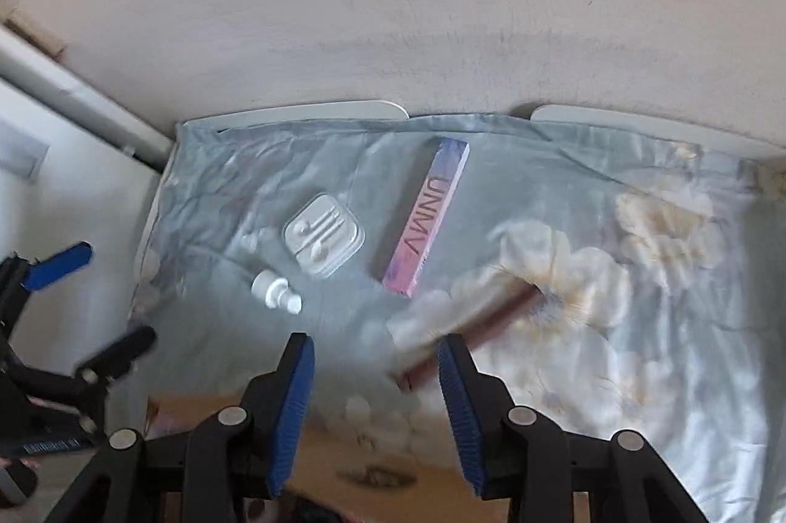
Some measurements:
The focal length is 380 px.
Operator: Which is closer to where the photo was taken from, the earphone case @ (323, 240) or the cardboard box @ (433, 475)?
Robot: the cardboard box
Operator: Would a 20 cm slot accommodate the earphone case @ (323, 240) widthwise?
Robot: yes
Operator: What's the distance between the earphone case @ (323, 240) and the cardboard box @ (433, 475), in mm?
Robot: about 199 mm
